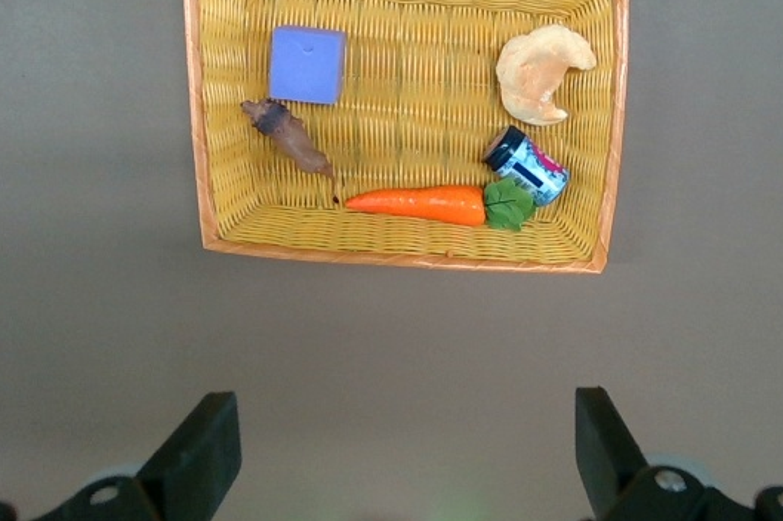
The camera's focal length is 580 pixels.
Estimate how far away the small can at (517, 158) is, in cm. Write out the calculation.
Actual size ≈ 8.2 cm
Edges: (494, 139), (558, 194)
Size in pixels = √((558 − 494)² + (194 − 139)²) = 84 px
Distance from the camera = focal length × actual size ÷ size in pixels = 580 × 8.2 ÷ 84 = 56.6 cm
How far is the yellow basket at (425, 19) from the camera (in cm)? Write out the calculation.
Actual size ≈ 39.5 cm
Edges: (190, 95), (622, 122)
Size in pixels = √((622 − 190)² + (122 − 95)²) = 433 px
Distance from the camera = focal length × actual size ÷ size in pixels = 580 × 39.5 ÷ 433 = 52.9 cm
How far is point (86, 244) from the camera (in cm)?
60.5
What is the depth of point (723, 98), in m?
0.593
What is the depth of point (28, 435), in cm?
64.7
